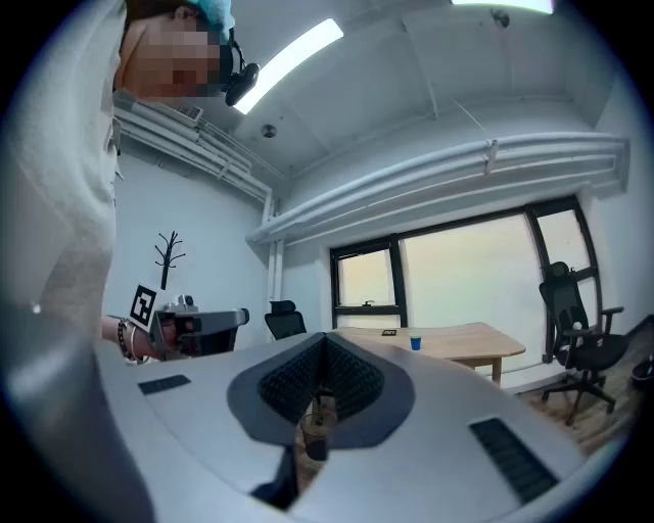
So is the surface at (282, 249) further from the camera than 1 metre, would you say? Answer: yep
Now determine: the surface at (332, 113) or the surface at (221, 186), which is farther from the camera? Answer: the surface at (221, 186)
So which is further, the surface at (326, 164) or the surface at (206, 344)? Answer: the surface at (326, 164)
